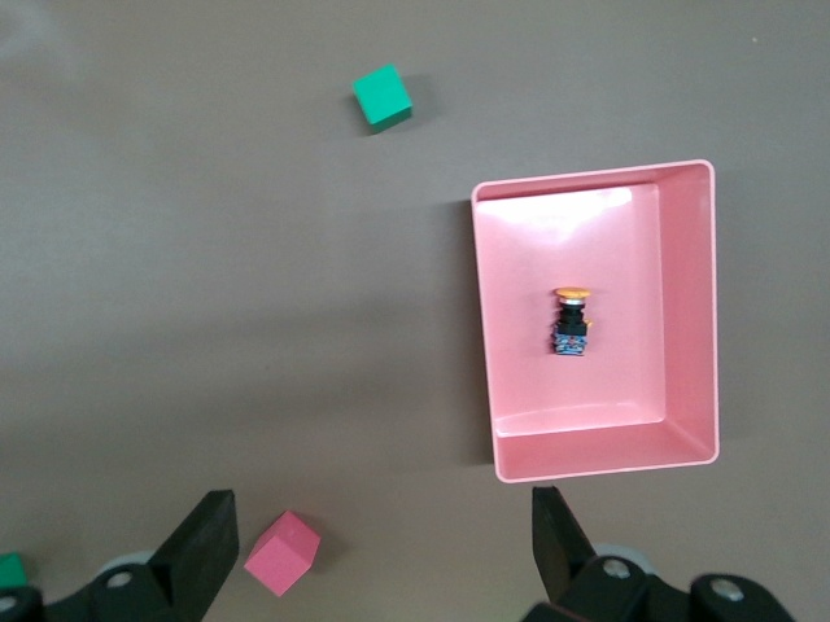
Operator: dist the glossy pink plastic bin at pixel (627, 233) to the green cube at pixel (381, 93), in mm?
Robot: 327 mm
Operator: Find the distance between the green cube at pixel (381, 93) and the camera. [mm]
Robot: 534 mm
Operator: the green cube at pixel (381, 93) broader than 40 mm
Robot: yes
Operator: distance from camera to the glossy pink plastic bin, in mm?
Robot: 599 mm
